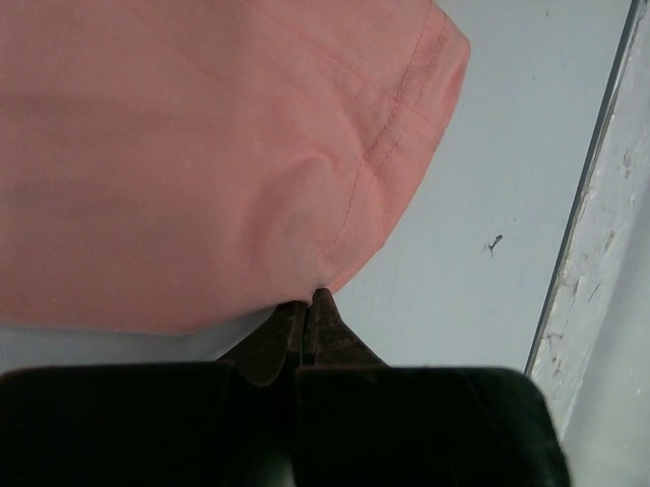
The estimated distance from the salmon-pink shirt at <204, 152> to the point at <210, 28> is 3.4 centimeters.
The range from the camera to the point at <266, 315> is 14.0 centimeters.
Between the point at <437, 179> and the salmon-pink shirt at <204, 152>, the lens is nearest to the salmon-pink shirt at <204, 152>.
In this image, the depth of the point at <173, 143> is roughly 10.9 centimeters.
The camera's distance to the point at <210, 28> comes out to 10.9 centimeters.
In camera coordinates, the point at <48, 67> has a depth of 9.2 centimeters.
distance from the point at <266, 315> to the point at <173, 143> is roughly 6.4 centimeters
